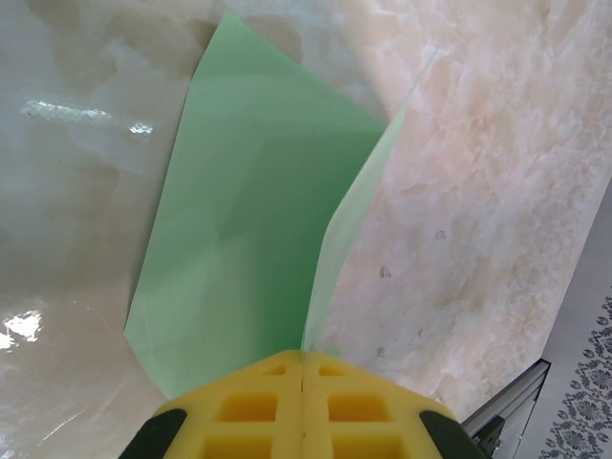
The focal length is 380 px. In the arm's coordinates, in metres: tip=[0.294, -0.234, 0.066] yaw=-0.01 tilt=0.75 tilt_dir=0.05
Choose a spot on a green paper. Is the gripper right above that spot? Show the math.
Green paper: at (273, 145)
Going straight down, the gripper lands at: (202, 290)
Error right in the picture ≈ 0.032 m
Error up in the picture ≈ 0.044 m
Picture right, in the arm's axes = (cos(yaw), sin(yaw)) = (cos(-0.01), sin(-0.01)) = (1.000, -0.010)
Picture up, in the arm's axes = (-sin(yaw), cos(yaw)) = (0.010, 1.000)
Move = error right × picture right + error up × picture up = 0.032 × (1.000, -0.010) + 0.044 × (0.010, 1.000) = (0.032, 0.044) m
Goal = tip + move = (0.294, -0.234) + (0.032, 0.044) = (0.326, -0.190) m
Length of the move = √(0.032² + 0.044²) = 0.054 m
Lined up (within 0.02 m)? 0.054 ≥ 0.02, so no
